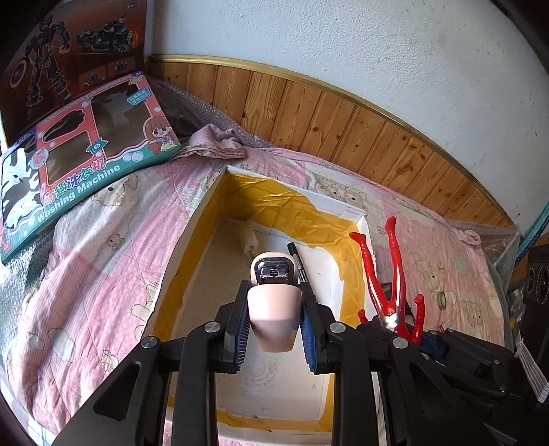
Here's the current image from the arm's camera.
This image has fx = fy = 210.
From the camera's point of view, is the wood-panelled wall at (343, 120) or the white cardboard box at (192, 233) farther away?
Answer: the wood-panelled wall
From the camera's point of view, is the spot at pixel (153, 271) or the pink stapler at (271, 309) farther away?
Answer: the spot at pixel (153, 271)
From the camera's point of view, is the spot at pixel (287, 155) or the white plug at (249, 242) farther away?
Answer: the spot at pixel (287, 155)
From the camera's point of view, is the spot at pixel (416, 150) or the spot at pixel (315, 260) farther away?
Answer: the spot at pixel (416, 150)
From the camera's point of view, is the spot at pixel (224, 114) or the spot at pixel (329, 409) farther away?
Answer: the spot at pixel (224, 114)
